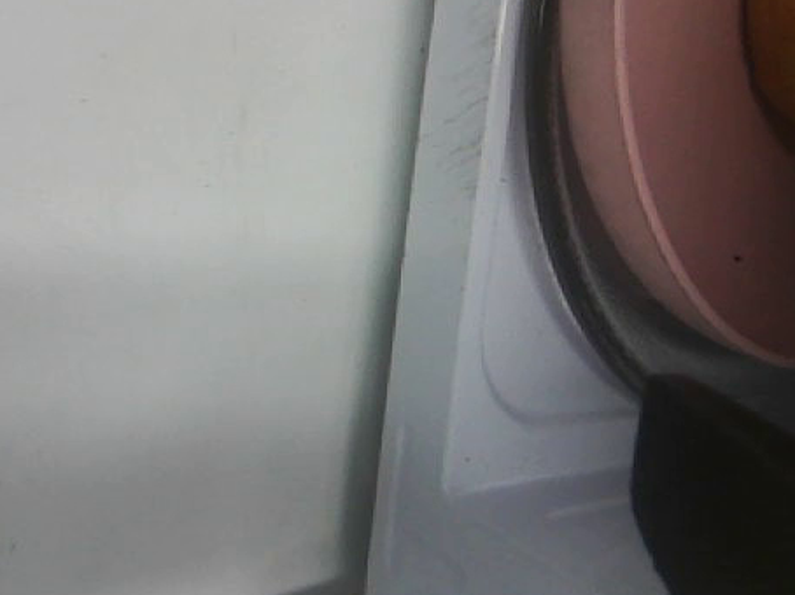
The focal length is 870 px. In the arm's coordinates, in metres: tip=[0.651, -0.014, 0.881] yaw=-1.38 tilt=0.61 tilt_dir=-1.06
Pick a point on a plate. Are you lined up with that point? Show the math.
Plate: pixel (678, 135)
Going straight down, the gripper lands at: (19, 278)
Gap right in the image ≈ 0.182 m
Gap up in the image ≈ 0.033 m
Image right, in the arm's axes = (cos(yaw), sin(yaw)) = (cos(-1.38), sin(-1.38)) = (0.190, -0.982)
Image up, in the arm's axes = (-sin(yaw), cos(yaw)) = (0.982, 0.190)
Move = gap right · image right + gap up · image up = 0.182 · (0.190, -0.982) + 0.033 · (0.982, 0.190) = (0.067, -0.172) m
Goal = tip + move = (0.651, -0.014) + (0.067, -0.172) = (0.718, -0.186) m
Length of the move = √(0.067² + (-0.172)²) = 0.185 m
Lined up (within 0.02 m)? 0.185 ≥ 0.02, so no
